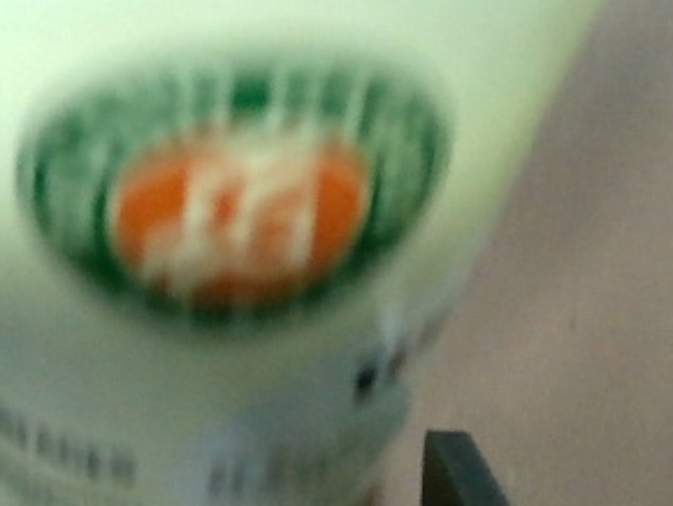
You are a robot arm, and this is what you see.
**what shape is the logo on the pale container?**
it's a rounded oval with a smaller oval inside it.

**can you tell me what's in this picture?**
a blurry close-up of a pale container with a green and orange oval logo, against a plain pinkish-brown surface, with a dark gripper tip at the bottom edge.

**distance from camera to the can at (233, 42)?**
I'd estimate 6.5cm.

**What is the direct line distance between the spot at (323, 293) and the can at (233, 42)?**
Straight line: 3.0cm.

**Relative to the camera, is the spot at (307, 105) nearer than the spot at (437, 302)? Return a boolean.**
true

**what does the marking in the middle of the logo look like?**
blurry whitish lettering on orange

